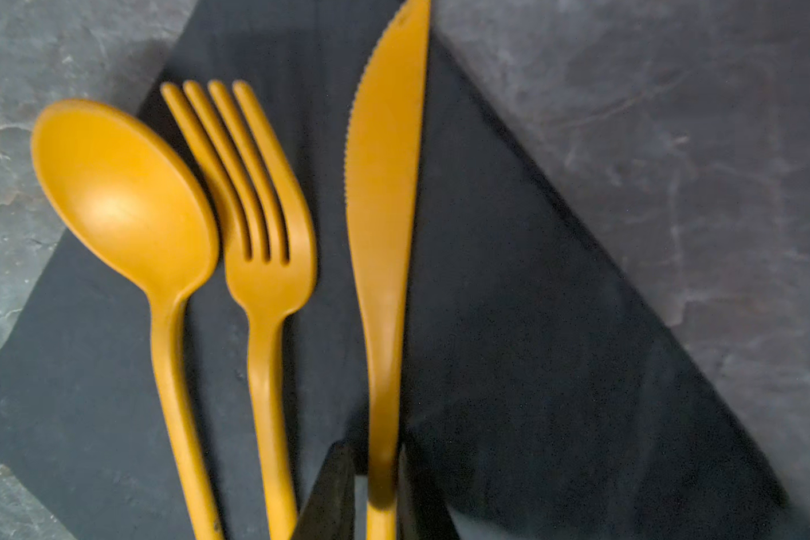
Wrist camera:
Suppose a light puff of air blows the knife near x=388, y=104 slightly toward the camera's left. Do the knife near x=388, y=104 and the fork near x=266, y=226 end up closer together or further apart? Closer together
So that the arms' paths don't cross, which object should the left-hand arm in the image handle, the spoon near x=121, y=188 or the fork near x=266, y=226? The spoon
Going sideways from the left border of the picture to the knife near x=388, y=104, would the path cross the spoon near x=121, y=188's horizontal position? Yes
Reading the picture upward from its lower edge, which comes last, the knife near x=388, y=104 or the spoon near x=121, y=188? The knife
